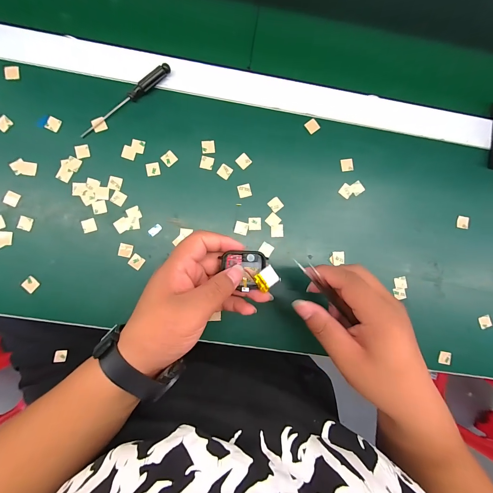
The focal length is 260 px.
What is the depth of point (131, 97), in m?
0.309
